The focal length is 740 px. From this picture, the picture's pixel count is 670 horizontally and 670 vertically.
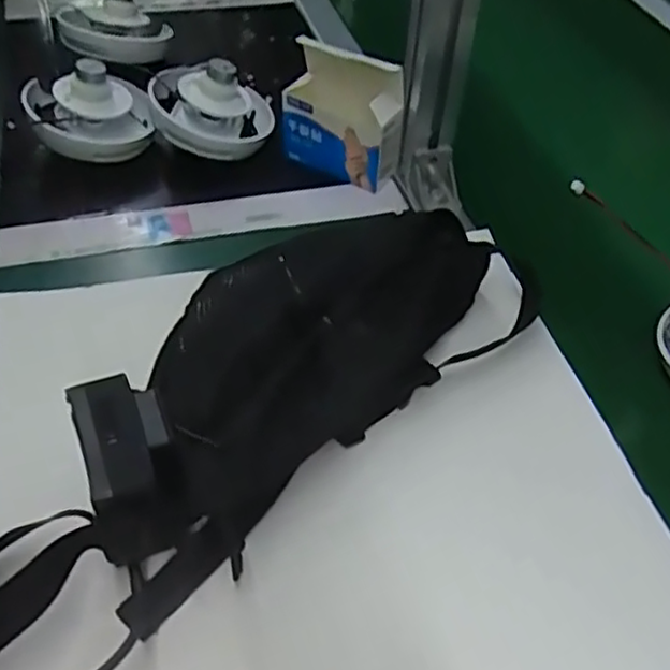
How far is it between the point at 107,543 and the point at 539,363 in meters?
0.276

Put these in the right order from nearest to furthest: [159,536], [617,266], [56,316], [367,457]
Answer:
[159,536] → [367,457] → [56,316] → [617,266]

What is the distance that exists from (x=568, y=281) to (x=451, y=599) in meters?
0.788

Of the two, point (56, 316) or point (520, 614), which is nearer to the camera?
point (520, 614)

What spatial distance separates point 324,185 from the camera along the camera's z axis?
62.8 centimetres

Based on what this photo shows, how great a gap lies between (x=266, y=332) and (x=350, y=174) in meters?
0.218

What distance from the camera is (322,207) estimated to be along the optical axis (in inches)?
24.16

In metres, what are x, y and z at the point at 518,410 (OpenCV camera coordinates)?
(0.112, 0.046, 0.448)

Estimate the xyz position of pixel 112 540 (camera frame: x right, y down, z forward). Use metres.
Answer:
(-0.108, 0.100, 0.365)

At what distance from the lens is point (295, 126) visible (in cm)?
62.0

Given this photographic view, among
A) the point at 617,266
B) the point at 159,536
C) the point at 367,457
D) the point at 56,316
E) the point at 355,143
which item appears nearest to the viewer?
the point at 159,536

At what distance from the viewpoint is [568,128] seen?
109.9 cm

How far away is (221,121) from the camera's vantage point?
630mm

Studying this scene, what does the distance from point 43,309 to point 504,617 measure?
0.370 meters

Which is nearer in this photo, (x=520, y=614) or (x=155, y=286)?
(x=520, y=614)

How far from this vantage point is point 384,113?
23.03 inches

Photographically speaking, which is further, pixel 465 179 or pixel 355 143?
pixel 465 179

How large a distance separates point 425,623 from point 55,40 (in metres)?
0.694

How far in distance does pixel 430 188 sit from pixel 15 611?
0.434 m

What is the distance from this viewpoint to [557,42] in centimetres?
99.7

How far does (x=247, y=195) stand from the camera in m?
0.618

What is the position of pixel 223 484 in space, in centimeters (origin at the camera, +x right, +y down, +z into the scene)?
(-5.8, 7.9, 39.2)

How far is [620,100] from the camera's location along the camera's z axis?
1.073m
